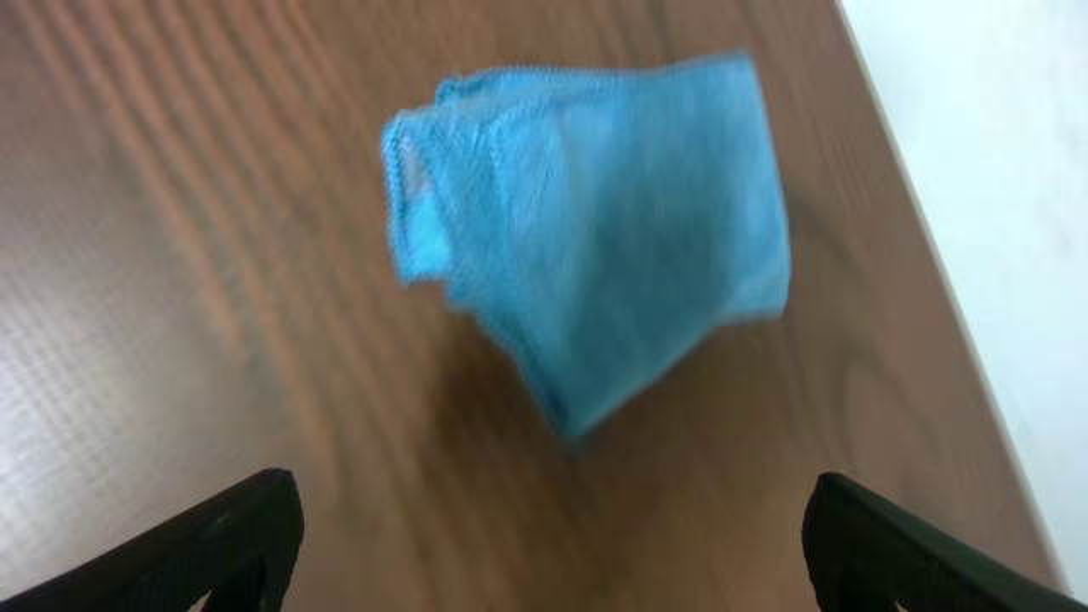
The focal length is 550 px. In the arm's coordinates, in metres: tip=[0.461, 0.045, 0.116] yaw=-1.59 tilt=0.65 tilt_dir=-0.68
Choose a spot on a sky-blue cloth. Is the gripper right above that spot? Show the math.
Sky-blue cloth: at (597, 230)
Spot straight below the gripper: (403, 407)
Offset right in the image ≈ 0.055 m
Offset up in the image ≈ 0.064 m
Image right, in the arm's axes = (cos(yaw), sin(yaw)) = (cos(-1.59), sin(-1.59)) = (-0.019, -1.000)
Image up, in the arm's axes = (-sin(yaw), cos(yaw)) = (1.000, -0.019)
Move = offset right × image right + offset up × image up = 0.055 × (-0.019, -1.000) + 0.064 × (1.000, -0.019) = (0.063, -0.056) m
New position = tip + move = (0.461, 0.045) + (0.063, -0.056) = (0.524, -0.011) m
Length of the move = √(0.063² + (-0.056)²) = 0.084 m
Lined up (within 0.02 m)? 0.084 ≥ 0.02, so no
